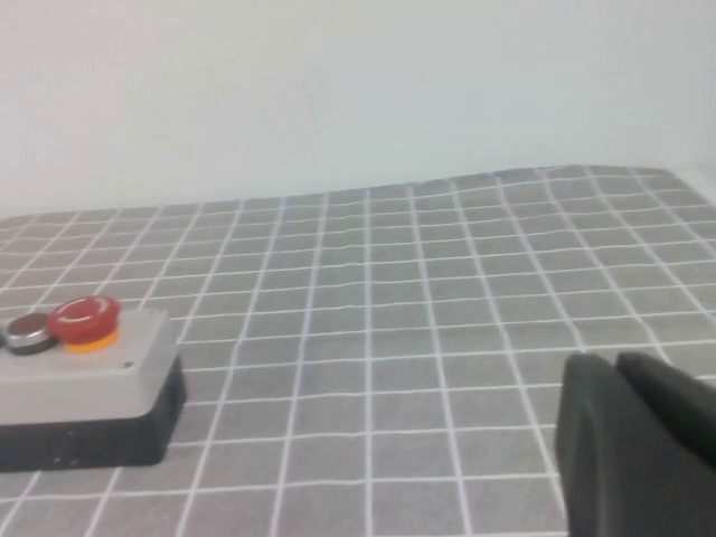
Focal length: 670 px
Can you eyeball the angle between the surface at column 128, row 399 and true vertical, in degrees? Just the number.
2
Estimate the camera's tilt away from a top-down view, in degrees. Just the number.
64
